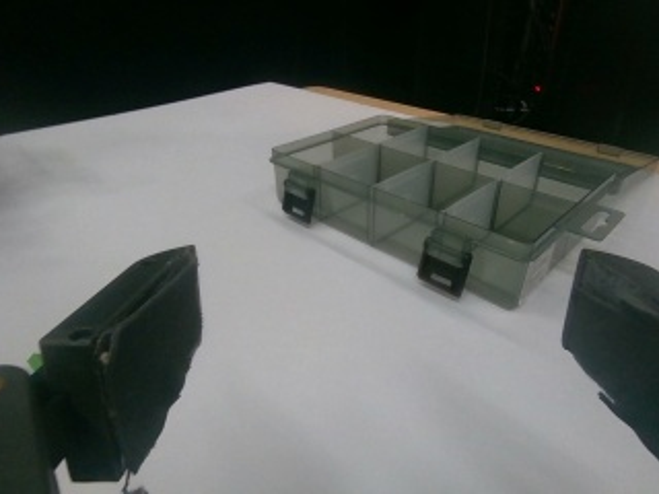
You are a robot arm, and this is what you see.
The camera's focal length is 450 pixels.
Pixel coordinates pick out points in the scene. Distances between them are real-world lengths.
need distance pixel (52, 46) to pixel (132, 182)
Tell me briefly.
Just about 29.1 cm.
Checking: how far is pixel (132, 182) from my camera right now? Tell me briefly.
It's about 38.7 cm away.
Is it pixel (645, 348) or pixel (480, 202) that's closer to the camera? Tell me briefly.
Going with pixel (645, 348).
